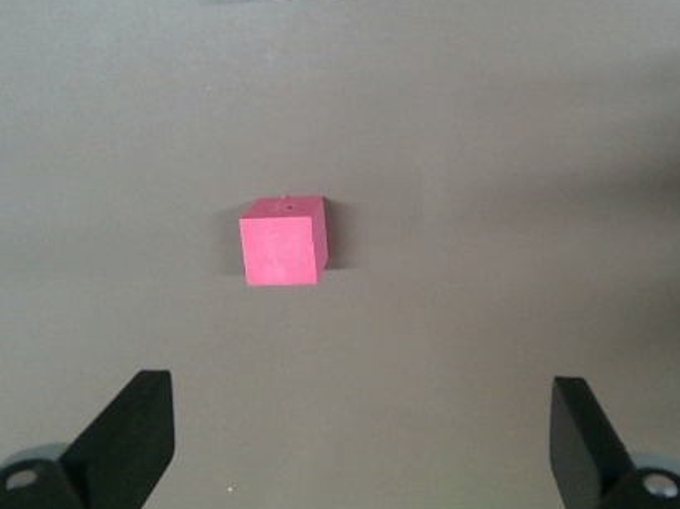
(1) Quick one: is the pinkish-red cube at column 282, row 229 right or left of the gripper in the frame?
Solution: left
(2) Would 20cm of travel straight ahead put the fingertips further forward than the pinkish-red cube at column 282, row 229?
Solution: no
